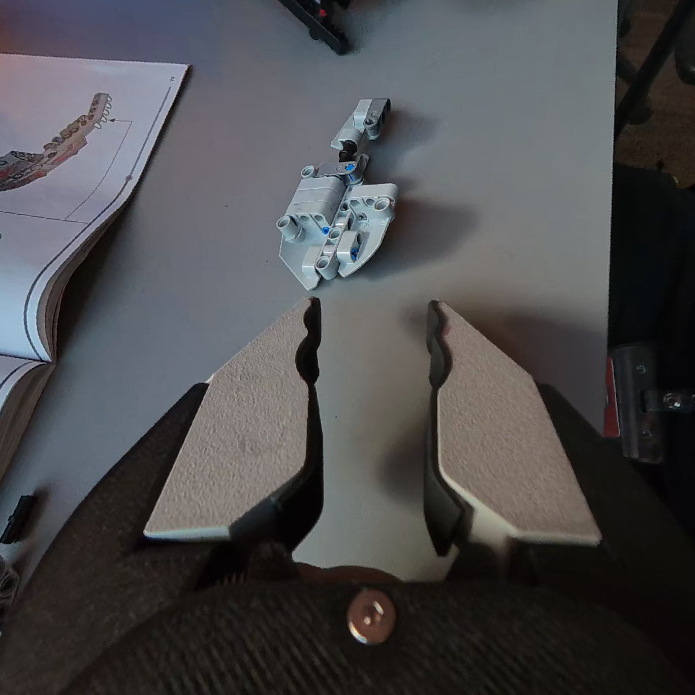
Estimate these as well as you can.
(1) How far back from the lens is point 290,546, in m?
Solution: 0.076 m.
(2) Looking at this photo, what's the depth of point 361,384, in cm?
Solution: 16.6 cm.
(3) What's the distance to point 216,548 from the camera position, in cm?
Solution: 6.4 cm.
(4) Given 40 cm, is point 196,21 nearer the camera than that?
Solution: Yep.
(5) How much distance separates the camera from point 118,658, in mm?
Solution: 49 mm.
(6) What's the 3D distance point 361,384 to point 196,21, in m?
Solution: 0.269 m.
